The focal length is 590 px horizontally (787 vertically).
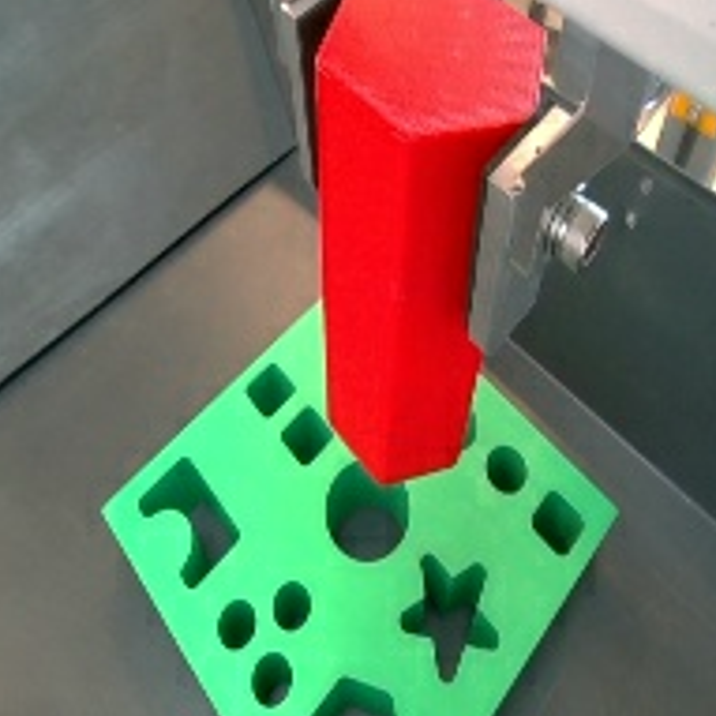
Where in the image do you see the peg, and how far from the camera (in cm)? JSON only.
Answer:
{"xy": [406, 253], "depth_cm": 12.3}

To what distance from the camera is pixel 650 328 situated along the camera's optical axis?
384mm

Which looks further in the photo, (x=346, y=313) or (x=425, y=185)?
(x=346, y=313)

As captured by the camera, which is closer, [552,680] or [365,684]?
[365,684]

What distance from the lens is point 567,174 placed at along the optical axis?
10.4 centimetres

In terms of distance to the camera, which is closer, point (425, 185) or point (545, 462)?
point (425, 185)

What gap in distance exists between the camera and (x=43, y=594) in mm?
392

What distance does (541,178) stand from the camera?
10.4 centimetres

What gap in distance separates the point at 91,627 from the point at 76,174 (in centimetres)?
28.8

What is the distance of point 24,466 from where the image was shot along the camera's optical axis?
437 millimetres

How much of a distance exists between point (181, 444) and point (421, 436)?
0.259 m

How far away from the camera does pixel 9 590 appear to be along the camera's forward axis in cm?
39.4

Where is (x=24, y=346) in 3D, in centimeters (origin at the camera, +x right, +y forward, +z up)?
(-26.9, 47.8, 0.7)

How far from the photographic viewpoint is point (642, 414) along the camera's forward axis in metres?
0.415

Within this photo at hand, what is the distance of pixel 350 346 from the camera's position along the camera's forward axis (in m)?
0.153

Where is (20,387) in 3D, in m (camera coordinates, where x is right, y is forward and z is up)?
(-0.268, 0.470, -0.018)

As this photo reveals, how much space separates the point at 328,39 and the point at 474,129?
35 millimetres

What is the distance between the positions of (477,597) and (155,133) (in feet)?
1.354
